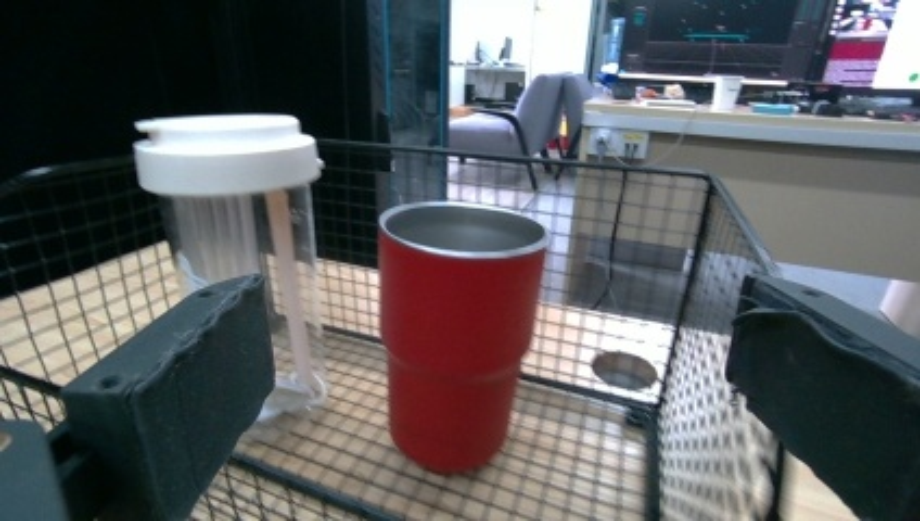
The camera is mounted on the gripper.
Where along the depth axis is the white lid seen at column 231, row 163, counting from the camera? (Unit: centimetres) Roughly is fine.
21
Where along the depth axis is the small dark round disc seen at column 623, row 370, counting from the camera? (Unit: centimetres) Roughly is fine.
36
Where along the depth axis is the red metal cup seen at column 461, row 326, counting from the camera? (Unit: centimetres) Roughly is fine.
21
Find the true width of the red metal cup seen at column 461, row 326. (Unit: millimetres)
73
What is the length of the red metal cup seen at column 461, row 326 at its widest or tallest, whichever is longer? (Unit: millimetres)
149
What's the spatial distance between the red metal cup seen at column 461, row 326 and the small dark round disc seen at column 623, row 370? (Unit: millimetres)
205
